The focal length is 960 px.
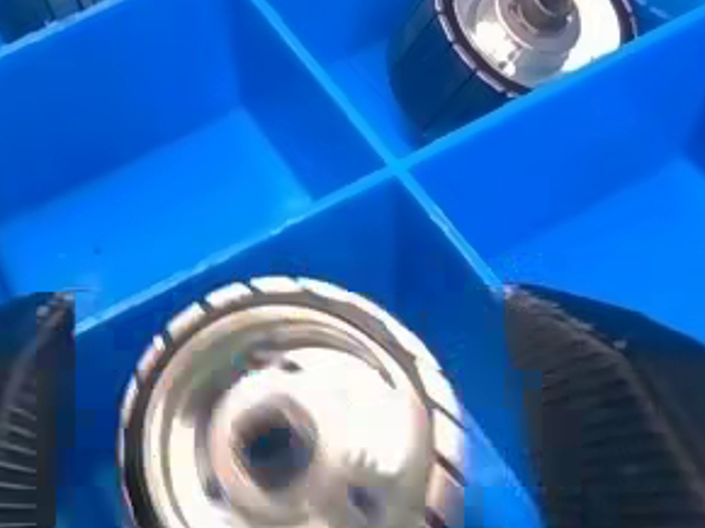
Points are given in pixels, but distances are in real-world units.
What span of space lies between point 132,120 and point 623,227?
0.269 ft

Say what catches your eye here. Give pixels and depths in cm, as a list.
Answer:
- roller (295, 461): 11.0 cm

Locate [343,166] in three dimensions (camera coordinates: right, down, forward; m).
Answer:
(-0.002, -0.014, 0.143)

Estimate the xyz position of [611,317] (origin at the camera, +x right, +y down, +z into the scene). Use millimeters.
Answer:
(23, 5, 91)

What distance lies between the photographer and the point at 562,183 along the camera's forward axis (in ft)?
0.507

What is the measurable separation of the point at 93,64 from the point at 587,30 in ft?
0.253

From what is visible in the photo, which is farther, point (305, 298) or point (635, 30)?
point (635, 30)

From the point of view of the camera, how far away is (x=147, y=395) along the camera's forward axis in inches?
4.42

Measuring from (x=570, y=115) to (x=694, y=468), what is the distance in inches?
3.08

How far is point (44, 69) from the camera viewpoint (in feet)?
0.466

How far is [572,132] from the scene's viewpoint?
5.72 inches

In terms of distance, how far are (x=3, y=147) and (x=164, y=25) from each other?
0.033 m

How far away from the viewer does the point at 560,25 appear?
154mm

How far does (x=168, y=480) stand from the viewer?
10.8cm

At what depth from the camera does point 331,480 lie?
0.356 feet

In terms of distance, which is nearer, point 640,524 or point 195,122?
point 640,524

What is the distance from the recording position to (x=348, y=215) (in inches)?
5.06
